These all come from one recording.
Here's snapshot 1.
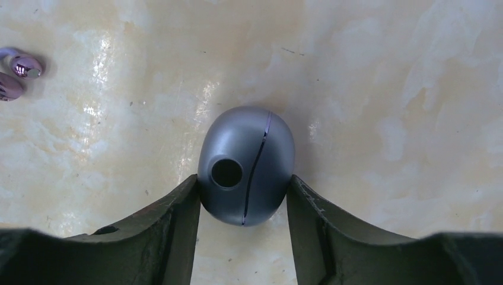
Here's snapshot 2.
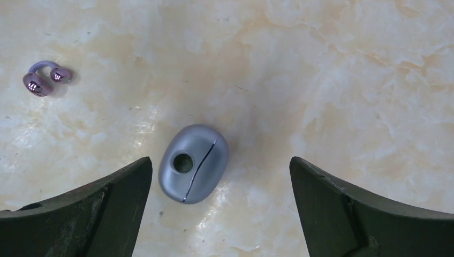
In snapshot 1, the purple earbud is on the left.
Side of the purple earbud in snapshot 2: left.
